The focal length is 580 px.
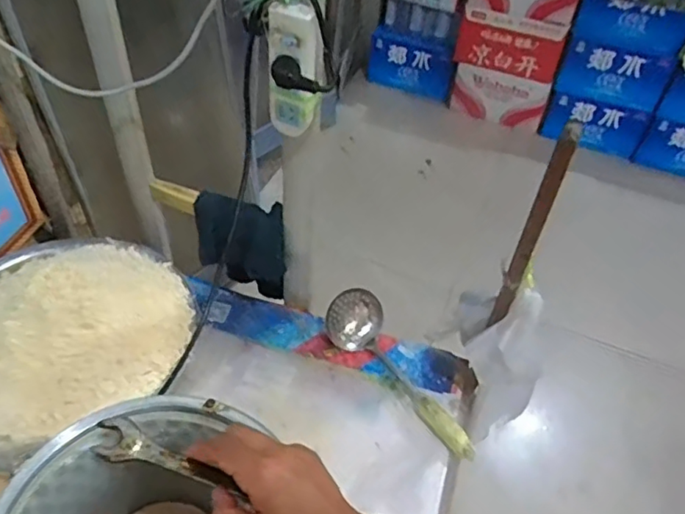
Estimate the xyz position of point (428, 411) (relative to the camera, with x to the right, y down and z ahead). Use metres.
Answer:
(0.140, 0.253, 0.946)

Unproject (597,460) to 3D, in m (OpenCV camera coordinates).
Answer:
(0.735, 0.585, 1.667)

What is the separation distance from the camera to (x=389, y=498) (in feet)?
2.911

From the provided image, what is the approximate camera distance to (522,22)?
2.134 m

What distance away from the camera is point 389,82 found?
259.0 centimetres

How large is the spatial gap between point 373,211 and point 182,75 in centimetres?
73.3

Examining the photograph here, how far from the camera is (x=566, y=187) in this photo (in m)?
2.510

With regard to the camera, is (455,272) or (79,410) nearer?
(79,410)

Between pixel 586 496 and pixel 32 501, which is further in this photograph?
pixel 586 496

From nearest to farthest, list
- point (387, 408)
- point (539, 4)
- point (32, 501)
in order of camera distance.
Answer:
point (32, 501) < point (387, 408) < point (539, 4)

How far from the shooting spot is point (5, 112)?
0.939 m

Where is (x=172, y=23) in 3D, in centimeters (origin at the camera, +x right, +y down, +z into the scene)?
(-32.7, -44.9, 111.4)

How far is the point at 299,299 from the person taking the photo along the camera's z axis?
1069 mm

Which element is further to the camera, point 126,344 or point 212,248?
point 212,248

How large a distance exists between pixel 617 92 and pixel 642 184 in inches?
15.33

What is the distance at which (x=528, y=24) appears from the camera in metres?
2.118

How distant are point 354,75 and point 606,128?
1.100 metres

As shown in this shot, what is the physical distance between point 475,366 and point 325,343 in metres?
0.271

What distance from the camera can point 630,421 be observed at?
5.445 feet

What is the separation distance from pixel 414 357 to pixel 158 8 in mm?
810

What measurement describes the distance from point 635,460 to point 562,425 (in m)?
0.229

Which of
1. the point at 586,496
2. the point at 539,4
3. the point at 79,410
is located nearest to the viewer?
the point at 79,410

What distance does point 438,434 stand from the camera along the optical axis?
3.052 ft
